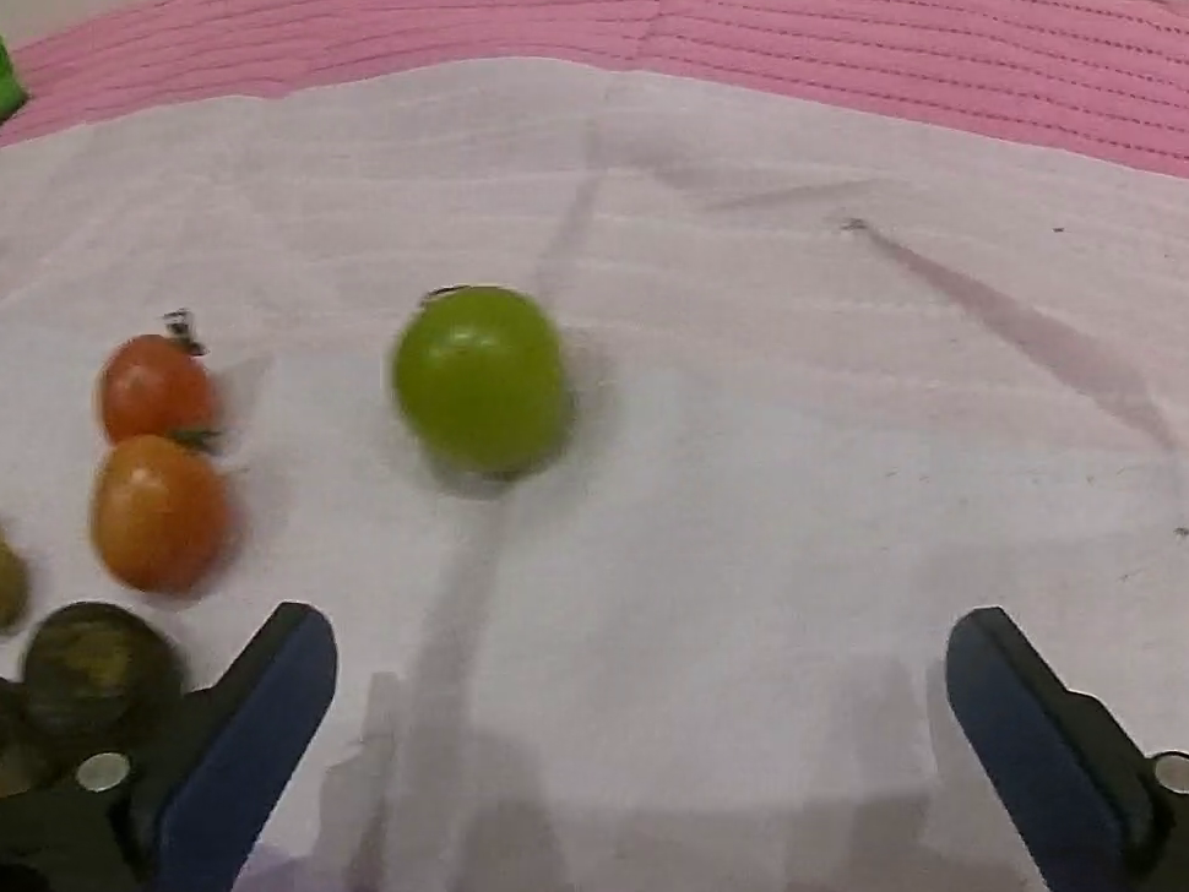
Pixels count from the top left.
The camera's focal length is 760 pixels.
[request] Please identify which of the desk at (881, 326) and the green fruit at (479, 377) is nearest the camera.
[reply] The green fruit
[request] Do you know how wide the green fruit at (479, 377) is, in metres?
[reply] 0.035 m
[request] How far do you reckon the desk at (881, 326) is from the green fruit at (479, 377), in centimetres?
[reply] 9.3 cm
